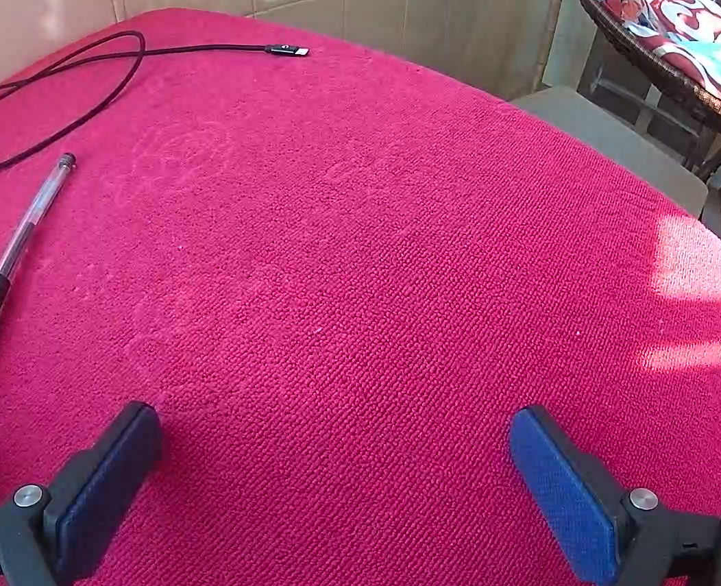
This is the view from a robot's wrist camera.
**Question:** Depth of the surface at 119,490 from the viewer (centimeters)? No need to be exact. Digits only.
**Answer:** 8

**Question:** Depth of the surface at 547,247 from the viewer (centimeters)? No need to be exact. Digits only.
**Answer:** 16

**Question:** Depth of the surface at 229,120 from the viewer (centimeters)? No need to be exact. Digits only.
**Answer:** 20

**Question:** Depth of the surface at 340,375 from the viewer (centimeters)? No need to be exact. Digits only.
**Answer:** 12

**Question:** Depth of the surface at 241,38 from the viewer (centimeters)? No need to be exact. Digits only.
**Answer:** 27

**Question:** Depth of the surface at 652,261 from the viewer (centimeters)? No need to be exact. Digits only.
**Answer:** 16

